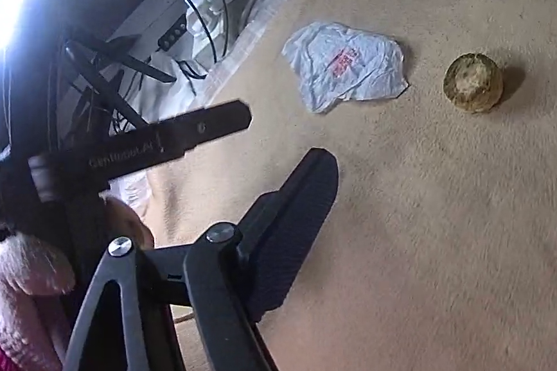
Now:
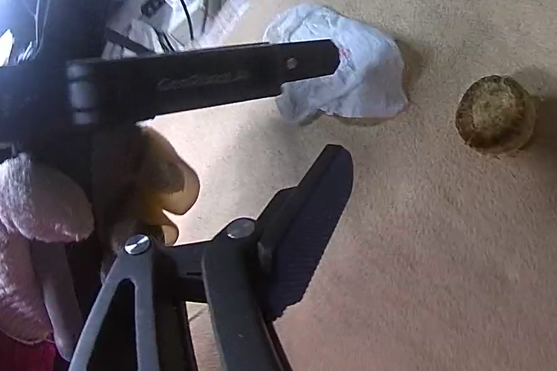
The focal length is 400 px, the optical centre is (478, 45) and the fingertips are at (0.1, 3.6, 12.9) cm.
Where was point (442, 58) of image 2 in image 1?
[432, 49]
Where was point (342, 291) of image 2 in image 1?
[361, 233]
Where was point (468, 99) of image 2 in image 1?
[451, 71]
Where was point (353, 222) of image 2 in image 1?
[369, 178]
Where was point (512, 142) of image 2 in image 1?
[486, 98]
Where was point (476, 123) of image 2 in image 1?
[458, 87]
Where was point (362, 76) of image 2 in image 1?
[371, 69]
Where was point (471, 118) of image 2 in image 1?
[455, 84]
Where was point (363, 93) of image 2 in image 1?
[373, 81]
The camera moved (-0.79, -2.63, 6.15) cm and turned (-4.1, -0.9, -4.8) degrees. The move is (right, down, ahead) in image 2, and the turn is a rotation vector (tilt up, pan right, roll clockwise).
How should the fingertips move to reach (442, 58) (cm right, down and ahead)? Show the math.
Same point in image 1: (432, 49)
Lens distortion: small
Without the rotation = (432, 49) rotated by (4.1, 0.9, 4.8) degrees = (439, 17)
Shift in y = 17 - 58 = -41 px
Pixels from centre = 17 - 45 = -28 px
Depth = (focal length × move down - pixels from centre × move ahead) / shift = (400 × (-2.63) - (-28) × 6.15) / (-41) = (-1052 - (-172.2)) / (-41) = -879.8 / (-41) = 21.5 cm
Right of the camera = (x - centre x) × depth / focal length = (442 - 478) × 21.5 / 400 = -1.9 cm
Down from the camera = (y - centre y) × depth / focal length = (58 - 45) × 21.5 / 400 = 0.7 cm
Offset = (right, down, depth) - fingertips = (-1.9, 0.7, 21.5) - (0.1, 3.6, 12.9) = (-2.0, -2.9, 8.6) cm
Between the fingers? no
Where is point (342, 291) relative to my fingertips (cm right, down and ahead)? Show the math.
Same point in image 1: (361, 233)
Lens distortion: too large to triangulate
Depth by eye ≈ 15.1 cm
Right of the camera ≈ -6.3 cm
Down from the camera ≈ 11.4 cm
Offset = (right, down, depth) - fingertips = (-6.3, 11.4, 15.1) - (0.1, 3.6, 12.9) = (-6.4, 7.8, 2.2) cm
Between the fingers? no
